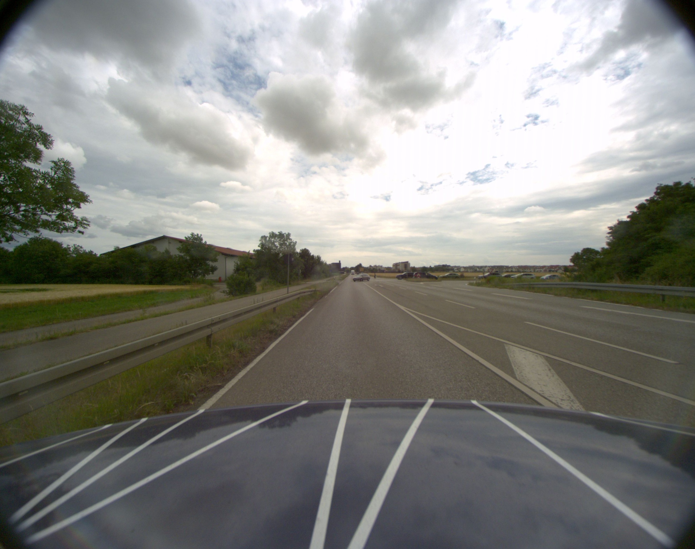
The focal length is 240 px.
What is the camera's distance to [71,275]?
43.2m

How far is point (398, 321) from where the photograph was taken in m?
8.30

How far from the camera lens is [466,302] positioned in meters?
12.5

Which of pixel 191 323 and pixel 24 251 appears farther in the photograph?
pixel 191 323

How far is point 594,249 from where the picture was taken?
62.2 meters

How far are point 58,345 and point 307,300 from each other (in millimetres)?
8626

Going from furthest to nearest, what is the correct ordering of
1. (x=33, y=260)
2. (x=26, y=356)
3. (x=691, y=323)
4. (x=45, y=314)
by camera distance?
(x=33, y=260), (x=45, y=314), (x=691, y=323), (x=26, y=356)

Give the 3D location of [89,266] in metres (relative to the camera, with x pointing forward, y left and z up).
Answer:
(40.32, 42.78, 1.70)

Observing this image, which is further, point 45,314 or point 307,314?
point 45,314

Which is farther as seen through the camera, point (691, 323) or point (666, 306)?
point (666, 306)

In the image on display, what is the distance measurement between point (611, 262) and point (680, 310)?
19.3 metres

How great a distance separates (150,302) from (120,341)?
1615cm

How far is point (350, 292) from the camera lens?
68.4ft

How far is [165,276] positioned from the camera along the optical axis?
3977cm

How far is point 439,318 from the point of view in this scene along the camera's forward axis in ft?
27.5

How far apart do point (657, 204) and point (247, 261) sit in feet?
204

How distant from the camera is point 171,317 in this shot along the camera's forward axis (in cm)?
1114

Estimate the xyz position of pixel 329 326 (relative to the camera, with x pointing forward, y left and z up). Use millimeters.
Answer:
(7868, 631, -1582)

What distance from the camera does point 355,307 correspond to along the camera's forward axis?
39.2 ft

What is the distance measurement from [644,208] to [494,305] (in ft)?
80.0

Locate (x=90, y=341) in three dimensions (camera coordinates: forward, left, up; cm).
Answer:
(711, 754, -187)

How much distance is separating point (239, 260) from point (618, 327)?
5561 centimetres

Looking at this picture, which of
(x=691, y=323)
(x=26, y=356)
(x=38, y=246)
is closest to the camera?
(x=26, y=356)
